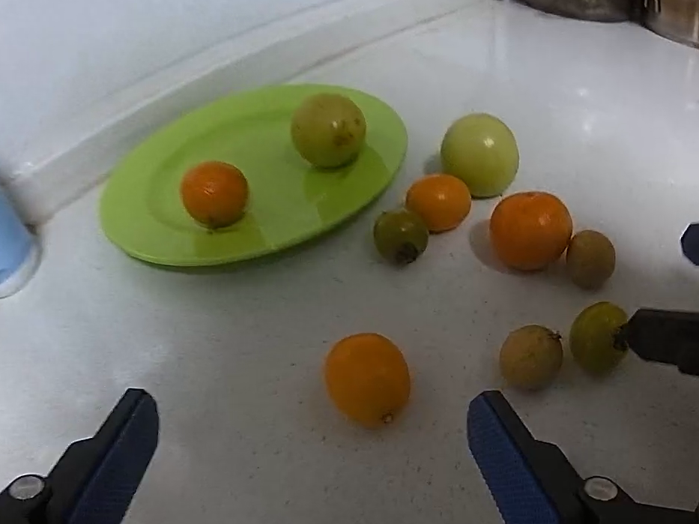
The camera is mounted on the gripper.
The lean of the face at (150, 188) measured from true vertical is 67 deg.
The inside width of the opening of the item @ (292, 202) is 19.6 centimeters.
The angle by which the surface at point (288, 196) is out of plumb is 87 deg.
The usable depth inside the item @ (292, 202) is 1.6 centimeters.
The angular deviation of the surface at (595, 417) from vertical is 90 deg.
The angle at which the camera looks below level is 44 deg.
